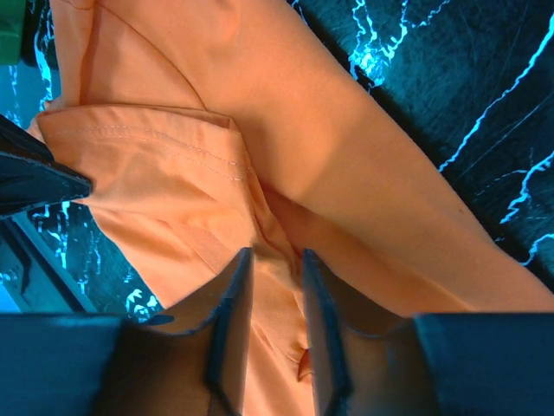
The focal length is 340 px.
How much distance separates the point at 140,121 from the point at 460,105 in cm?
15.6

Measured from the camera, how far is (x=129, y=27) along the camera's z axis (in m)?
0.177

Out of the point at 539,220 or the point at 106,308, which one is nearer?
the point at 539,220

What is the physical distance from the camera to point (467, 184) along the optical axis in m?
0.126

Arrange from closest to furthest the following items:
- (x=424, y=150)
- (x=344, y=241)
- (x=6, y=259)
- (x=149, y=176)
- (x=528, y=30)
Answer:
(x=528, y=30), (x=424, y=150), (x=344, y=241), (x=149, y=176), (x=6, y=259)

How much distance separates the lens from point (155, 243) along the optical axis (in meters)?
0.226

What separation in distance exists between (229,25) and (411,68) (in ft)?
0.265

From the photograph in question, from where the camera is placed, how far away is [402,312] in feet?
0.485

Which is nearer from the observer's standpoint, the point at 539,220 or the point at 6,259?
the point at 539,220

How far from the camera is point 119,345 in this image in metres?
0.034

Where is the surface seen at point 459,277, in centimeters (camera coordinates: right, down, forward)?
(7.0, 2.6, 13.2)

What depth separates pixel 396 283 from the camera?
148mm

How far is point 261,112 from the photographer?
0.509 ft

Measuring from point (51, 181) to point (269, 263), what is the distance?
13.6 centimetres

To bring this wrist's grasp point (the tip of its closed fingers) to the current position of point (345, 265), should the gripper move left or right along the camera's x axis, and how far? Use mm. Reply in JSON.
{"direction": "right", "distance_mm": 32}

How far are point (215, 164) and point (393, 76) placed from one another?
3.44 inches

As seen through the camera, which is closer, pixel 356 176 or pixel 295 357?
pixel 356 176

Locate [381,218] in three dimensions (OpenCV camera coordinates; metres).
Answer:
(0.042, 0.003, 0.141)

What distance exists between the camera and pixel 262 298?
0.603 ft

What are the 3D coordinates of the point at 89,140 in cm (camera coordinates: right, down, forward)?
(-11.5, -4.3, 20.3)

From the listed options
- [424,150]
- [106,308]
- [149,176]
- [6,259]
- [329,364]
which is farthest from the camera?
[6,259]

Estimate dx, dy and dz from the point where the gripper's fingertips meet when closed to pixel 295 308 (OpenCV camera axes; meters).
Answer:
(0.010, 0.031, 0.027)

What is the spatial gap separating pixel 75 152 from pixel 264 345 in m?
0.164

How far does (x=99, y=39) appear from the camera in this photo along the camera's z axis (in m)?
0.184

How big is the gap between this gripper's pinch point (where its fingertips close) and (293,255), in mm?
17

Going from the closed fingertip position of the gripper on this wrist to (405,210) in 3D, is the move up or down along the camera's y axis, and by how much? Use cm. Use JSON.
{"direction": "up", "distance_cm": 2.0}
